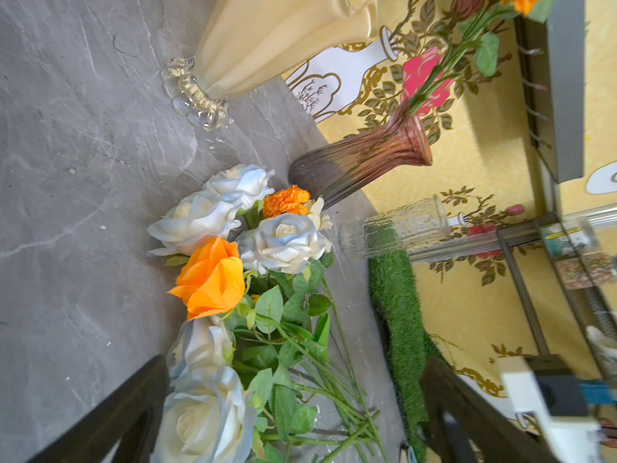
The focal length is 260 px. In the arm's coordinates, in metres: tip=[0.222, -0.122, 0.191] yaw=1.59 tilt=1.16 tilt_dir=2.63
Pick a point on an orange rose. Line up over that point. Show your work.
Orange rose: at (210, 283)
Spot straight below the gripper: (112, 363)
Error right in the image ≈ 0.031 m
Error up in the image ≈ 0.053 m
Image right, in the arm's axes = (cos(yaw), sin(yaw)) = (cos(1.59), sin(1.59)) = (-0.019, 1.000)
Image up, in the arm's axes = (-sin(yaw), cos(yaw)) = (-1.000, -0.019)
Move = error right * image right + error up * image up = 0.031 * (-0.019, 1.000) + 0.053 * (-1.000, -0.019) = (-0.054, 0.030) m
Goal = tip + move = (0.222, -0.122) + (-0.054, 0.030) = (0.168, -0.092) m
Distance to move = sqrt((-0.054)^2 + 0.030^2) = 0.062 m
Lined up before the move (within 0.02 m)? 0.062 >= 0.02, so no
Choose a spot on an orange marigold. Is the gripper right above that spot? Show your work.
Orange marigold: at (285, 201)
Spot straight below the gripper: (112, 363)
Error right in the image ≈ 0.153 m
Error up in the image ≈ 0.188 m
Image right, in the arm's axes = (cos(yaw), sin(yaw)) = (cos(1.59), sin(1.59)) = (-0.019, 1.000)
Image up, in the arm's axes = (-sin(yaw), cos(yaw)) = (-1.000, -0.019)
Move = error right * image right + error up * image up = 0.153 * (-0.019, 1.000) + 0.188 * (-1.000, -0.019) = (-0.191, 0.149) m
Goal = tip + move = (0.222, -0.122) + (-0.191, 0.149) = (0.031, 0.027) m
Distance to move = sqrt((-0.191)^2 + 0.149^2) = 0.242 m
Lined up (within 0.02 m)? 0.242 >= 0.02, so no
